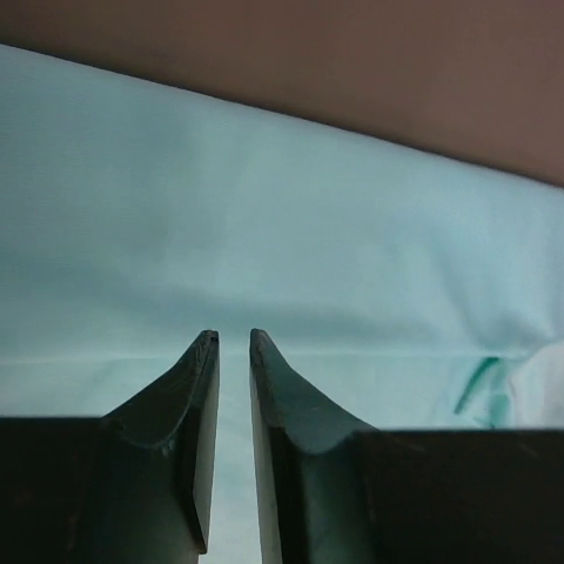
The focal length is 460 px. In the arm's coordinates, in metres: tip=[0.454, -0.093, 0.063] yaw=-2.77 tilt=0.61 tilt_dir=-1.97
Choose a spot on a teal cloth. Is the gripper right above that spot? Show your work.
Teal cloth: at (58, 217)
Going straight down, the gripper lands at: (187, 289)
Offset right in the image ~ -0.044 m
Offset up in the image ~ 0.036 m
Image right, in the arm's axes = (cos(yaw), sin(yaw)) = (cos(-2.77), sin(-2.77)) = (-0.932, -0.363)
Image up, in the arm's axes = (-sin(yaw), cos(yaw)) = (0.363, -0.932)
Move = offset right * image right + offset up * image up = -0.044 * (-0.932, -0.363) + 0.036 * (0.363, -0.932) = (0.054, -0.018) m
New position = tip + move = (0.454, -0.093) + (0.054, -0.018) = (0.508, -0.111) m
Distance to move = sqrt(0.054**2 + (-0.018)**2) = 0.057 m
Lined up (within 0.02 m)? 0.057 >= 0.02, so no
